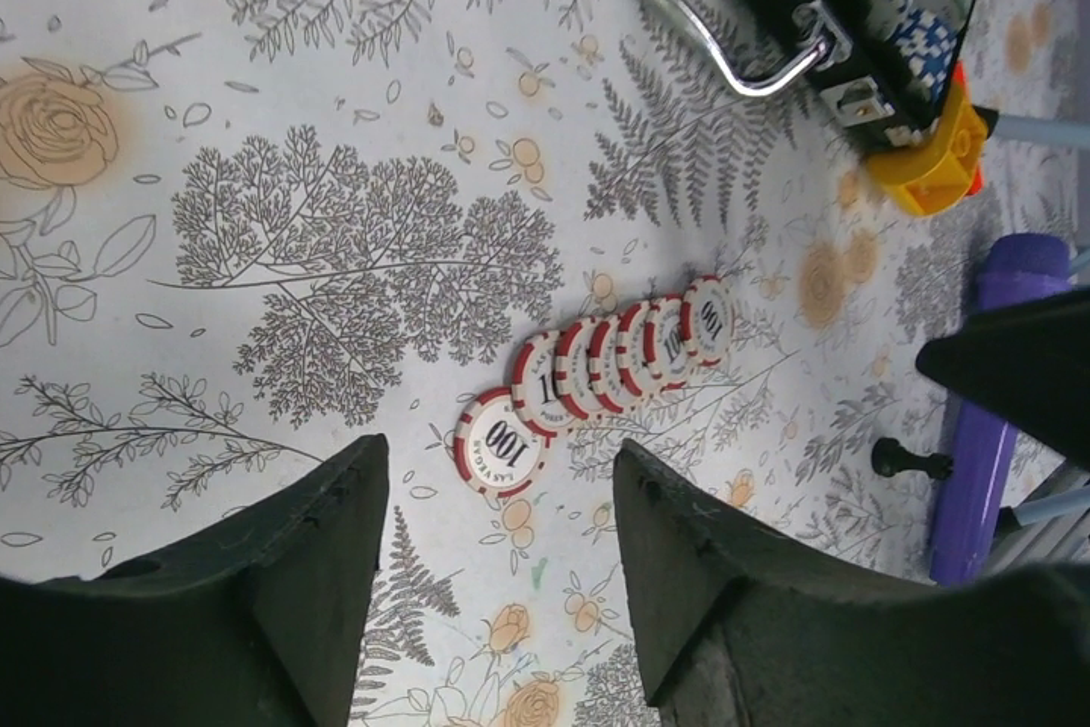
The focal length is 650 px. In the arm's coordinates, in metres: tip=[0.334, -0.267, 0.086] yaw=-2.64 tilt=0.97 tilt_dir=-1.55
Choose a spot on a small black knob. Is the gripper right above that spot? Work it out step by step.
Small black knob: pixel (896, 461)
Spot straight below the gripper: (370, 418)
Gap right in the image ≈ 0.321 m
Gap up in the image ≈ -0.045 m
Image right, in the arm's axes = (cos(yaw), sin(yaw)) = (cos(-2.64), sin(-2.64)) = (-0.877, -0.481)
Image up, in the arm's axes = (-sin(yaw), cos(yaw)) = (0.481, -0.877)
Move = gap right * image right + gap up * image up = 0.321 * (-0.877, -0.481) + (-0.045) * (0.481, -0.877) = (-0.303, -0.115) m
New position = tip + move = (0.334, -0.267) + (-0.303, -0.115) = (0.031, -0.382) m
Length of the move = sqrt((-0.303)^2 + (-0.115)^2) = 0.324 m
Lined up (within 0.02 m)? 0.324 >= 0.02, so no
